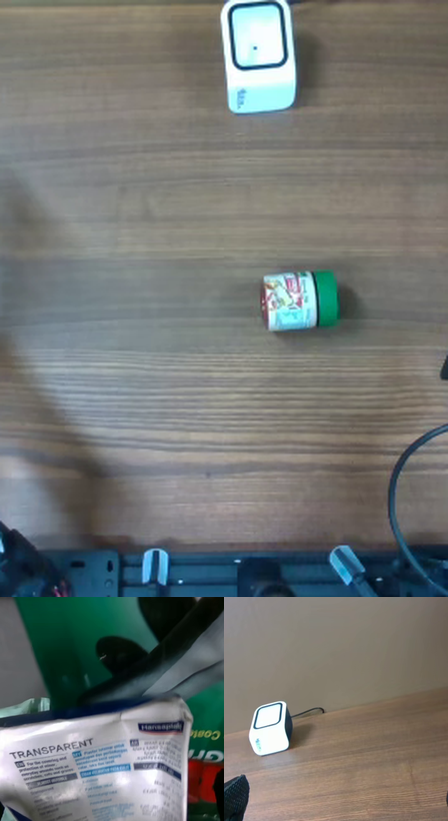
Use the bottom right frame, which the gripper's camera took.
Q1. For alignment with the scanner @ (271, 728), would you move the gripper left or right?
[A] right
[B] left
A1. B

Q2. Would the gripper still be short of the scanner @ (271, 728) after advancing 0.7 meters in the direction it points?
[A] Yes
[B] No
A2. B

